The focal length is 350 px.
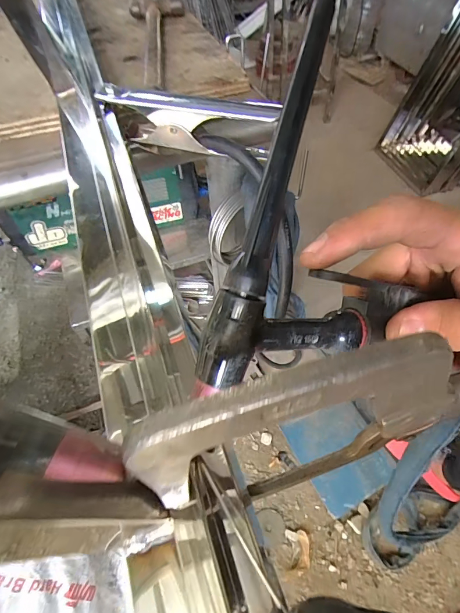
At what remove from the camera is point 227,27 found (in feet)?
7.636

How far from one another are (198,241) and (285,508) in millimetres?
717

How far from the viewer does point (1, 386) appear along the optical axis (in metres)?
0.959

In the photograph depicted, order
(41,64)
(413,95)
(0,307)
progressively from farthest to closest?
(413,95), (0,307), (41,64)

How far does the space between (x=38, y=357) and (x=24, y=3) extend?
88.1 cm

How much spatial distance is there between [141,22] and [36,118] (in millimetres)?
278

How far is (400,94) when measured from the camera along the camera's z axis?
1.995 m

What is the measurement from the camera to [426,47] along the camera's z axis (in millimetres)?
1886

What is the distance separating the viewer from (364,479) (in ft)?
2.856

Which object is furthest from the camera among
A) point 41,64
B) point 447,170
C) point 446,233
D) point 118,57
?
point 447,170

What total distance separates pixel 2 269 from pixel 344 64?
7.121 ft

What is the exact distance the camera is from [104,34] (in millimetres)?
519

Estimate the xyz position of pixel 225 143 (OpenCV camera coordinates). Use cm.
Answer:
(-0.3, -14.8, 32.3)

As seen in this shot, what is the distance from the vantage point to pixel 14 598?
0.579 m

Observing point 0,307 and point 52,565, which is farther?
point 0,307

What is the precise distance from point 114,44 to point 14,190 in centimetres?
29.0

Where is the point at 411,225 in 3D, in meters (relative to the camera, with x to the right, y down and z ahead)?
(0.077, -0.034, 0.146)

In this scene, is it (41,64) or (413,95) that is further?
(413,95)

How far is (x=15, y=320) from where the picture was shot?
3.567 feet

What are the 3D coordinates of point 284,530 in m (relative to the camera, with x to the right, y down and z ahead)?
(0.139, 0.565, 0.872)

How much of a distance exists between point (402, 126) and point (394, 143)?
3.74 inches

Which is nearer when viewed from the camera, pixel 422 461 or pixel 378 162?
pixel 422 461

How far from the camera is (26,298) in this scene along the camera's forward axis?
1.134 m
